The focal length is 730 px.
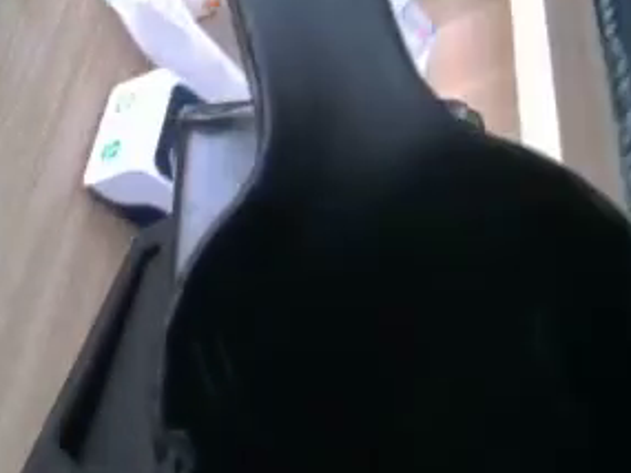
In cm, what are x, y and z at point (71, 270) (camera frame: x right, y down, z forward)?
(-16.2, 2.3, 46.5)

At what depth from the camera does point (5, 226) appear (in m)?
0.429

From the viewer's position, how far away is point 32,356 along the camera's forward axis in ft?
1.374

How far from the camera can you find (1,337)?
404 millimetres

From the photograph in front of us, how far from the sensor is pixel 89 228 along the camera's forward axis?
0.489 metres

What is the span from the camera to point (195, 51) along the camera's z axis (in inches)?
21.53

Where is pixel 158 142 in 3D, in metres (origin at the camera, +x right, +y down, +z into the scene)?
(-0.106, -0.063, 0.483)

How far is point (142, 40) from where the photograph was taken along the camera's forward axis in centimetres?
55.0

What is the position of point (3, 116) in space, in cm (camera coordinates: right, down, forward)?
(-20.1, -7.8, 45.1)

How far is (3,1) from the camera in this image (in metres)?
0.477

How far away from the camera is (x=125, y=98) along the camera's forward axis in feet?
1.743

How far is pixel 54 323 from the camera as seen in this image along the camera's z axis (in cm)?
44.0
